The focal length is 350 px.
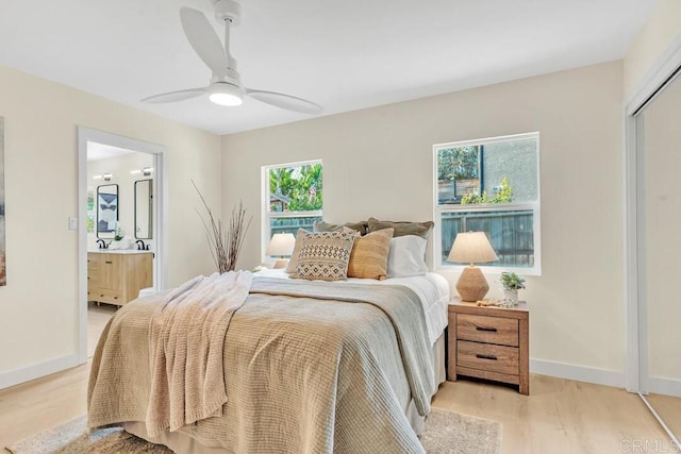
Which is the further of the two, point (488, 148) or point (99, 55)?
point (488, 148)

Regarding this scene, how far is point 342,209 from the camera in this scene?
12.1 feet

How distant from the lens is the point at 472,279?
2.74m

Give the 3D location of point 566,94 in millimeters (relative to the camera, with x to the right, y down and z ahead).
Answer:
(1765, -1039, 2752)

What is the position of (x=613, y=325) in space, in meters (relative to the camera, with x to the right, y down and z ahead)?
(2.01, 0.73, 2.60)

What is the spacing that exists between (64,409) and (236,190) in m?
2.74

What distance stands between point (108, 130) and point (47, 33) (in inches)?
47.0

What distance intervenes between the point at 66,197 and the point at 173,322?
217 cm

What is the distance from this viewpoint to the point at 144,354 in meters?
1.74

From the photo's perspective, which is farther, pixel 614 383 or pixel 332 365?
pixel 614 383

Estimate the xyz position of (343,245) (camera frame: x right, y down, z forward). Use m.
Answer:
(0.02, 0.14, 2.78)

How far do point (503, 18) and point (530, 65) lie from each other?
76cm

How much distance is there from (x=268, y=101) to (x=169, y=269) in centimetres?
248

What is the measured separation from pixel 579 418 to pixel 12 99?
14.8 ft

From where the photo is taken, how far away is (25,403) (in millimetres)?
2352

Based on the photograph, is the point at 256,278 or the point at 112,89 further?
the point at 112,89

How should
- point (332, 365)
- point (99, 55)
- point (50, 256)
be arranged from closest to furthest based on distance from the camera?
point (332, 365) < point (99, 55) < point (50, 256)

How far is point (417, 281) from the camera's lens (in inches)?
99.0

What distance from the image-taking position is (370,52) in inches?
97.1

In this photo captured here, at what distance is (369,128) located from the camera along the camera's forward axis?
3.54m

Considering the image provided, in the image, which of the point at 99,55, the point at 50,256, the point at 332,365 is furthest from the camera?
the point at 50,256

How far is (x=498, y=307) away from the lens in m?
2.54

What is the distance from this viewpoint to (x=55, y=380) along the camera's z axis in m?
2.75
